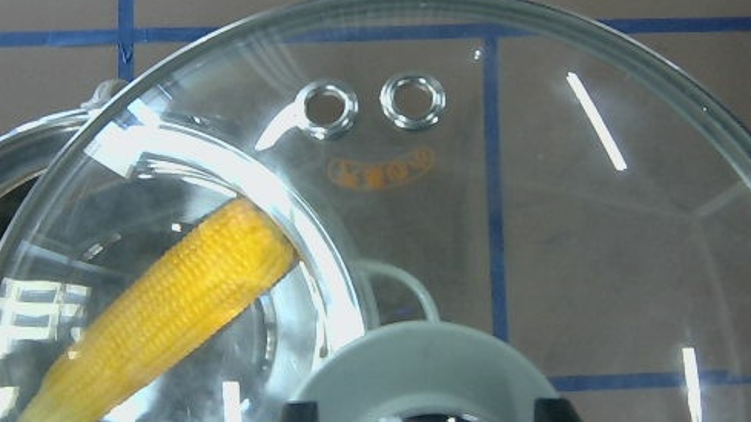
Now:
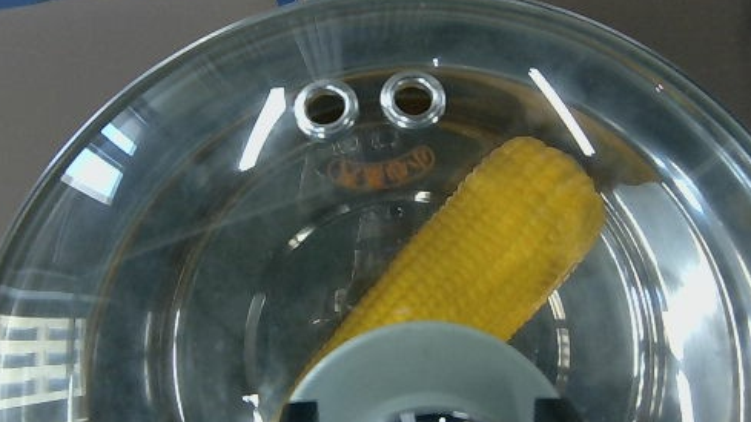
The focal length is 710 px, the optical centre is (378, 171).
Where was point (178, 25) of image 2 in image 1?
[42, 78]
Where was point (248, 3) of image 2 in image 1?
[96, 69]
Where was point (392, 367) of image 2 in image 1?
moved
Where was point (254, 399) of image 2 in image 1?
hidden
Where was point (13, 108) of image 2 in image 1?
out of view
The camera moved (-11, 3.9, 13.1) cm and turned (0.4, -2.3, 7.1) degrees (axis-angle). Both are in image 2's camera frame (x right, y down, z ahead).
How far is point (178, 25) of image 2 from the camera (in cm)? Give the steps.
In image 1: (42, 78)
Lens distortion: small
With the camera's turn undone = (42, 78) rotated by (-0.4, 2.3, -7.1) degrees = (68, 124)
Disparity in x = 68 - 178 = -110 px
Pixels from centre = 68 - 378 = -310 px
Depth = (focal length × move right - pixels from centre × move ahead) / disparity = (710 × (-11) - (-310) × 13.1) / (-110) = (-7810 - (-4061)) / (-110) = -3749 / (-110) = 34.1 cm
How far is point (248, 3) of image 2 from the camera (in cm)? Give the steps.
In image 1: (96, 69)
Lens distortion: small
With the camera's turn undone = (96, 69) rotated by (-0.4, 2.3, -7.1) degrees = (119, 109)
Disparity in x = 119 - 248 = -129 px
Pixels from centre = 119 - 378 = -259 px
Depth = (focal length × move right - pixels from centre × move ahead) / disparity = (710 × (-11) - (-259) × 13.1) / (-129) = (-7810 - (-3392.9)) / (-129) = -4417.1 / (-129) = 34.2 cm
